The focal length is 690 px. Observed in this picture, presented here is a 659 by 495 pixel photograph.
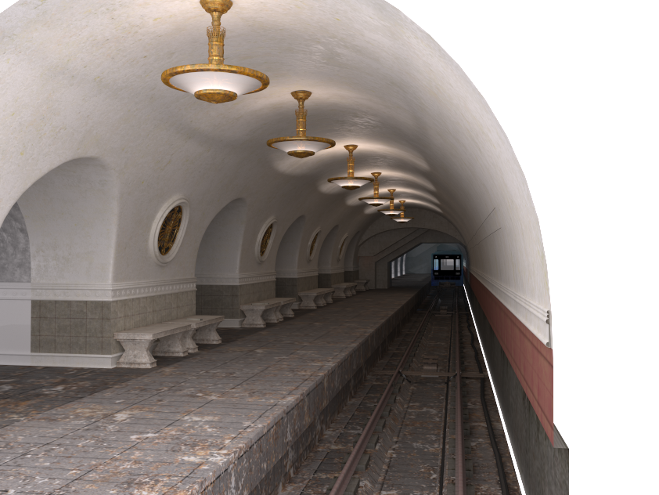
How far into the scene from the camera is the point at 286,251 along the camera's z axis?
71.9 ft

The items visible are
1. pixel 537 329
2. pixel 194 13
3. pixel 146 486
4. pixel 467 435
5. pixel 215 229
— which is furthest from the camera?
pixel 215 229

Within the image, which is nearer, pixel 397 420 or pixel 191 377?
pixel 191 377

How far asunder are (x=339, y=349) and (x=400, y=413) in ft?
5.12

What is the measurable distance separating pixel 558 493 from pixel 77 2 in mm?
5619

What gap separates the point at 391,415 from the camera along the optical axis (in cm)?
1160

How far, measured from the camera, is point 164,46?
7410 millimetres

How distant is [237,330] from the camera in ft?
49.9

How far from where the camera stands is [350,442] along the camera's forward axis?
32.4ft

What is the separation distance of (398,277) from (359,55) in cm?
4961

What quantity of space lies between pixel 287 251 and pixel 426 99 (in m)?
14.7

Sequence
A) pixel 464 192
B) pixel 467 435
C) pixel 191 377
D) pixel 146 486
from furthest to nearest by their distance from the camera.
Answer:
pixel 464 192 > pixel 467 435 > pixel 191 377 > pixel 146 486

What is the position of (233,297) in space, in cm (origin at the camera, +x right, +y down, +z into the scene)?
(-221, 115, 1601)

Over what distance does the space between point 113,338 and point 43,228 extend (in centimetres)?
192

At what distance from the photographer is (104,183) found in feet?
31.1

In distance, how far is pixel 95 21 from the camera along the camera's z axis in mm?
6383

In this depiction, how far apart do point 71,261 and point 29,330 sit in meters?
1.23

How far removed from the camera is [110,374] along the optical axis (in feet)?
31.1

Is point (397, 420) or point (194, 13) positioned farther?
point (397, 420)

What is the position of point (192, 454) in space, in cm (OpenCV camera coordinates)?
(-112, 168, 565)

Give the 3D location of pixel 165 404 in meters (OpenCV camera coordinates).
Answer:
(-1.79, 1.71, 7.57)

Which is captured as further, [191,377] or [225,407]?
[191,377]

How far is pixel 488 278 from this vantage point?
1366 cm
